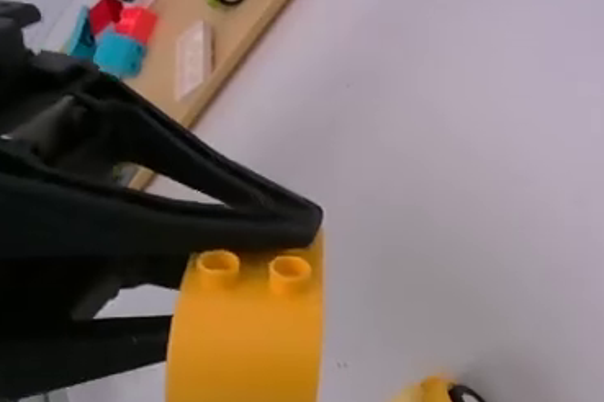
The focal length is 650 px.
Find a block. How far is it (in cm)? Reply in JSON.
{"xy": [243, 358], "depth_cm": 13.4}
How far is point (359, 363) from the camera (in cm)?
32.8
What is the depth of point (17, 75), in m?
0.17
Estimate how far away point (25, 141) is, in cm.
14.5
